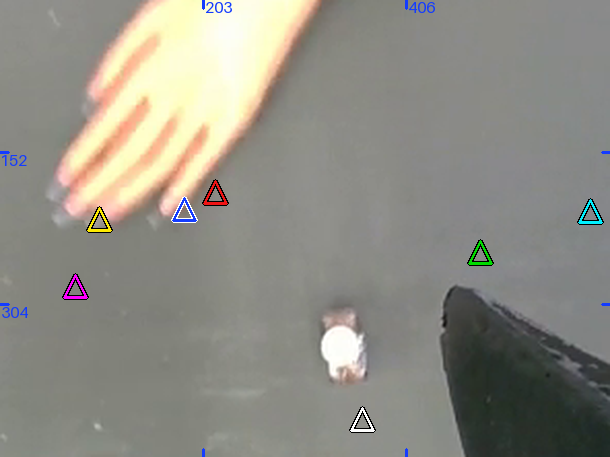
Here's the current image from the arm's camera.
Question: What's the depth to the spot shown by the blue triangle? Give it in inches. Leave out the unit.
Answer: 18

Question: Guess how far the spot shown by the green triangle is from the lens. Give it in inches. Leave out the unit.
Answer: 17

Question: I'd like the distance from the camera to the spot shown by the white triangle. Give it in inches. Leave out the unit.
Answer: 17

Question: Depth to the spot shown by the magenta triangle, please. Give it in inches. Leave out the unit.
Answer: 18

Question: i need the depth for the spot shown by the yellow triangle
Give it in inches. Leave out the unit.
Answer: 18

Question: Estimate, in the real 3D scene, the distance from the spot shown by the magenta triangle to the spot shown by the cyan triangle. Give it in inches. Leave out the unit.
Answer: 11

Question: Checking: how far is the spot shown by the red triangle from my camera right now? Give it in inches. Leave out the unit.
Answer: 18

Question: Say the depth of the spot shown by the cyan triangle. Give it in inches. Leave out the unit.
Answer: 17

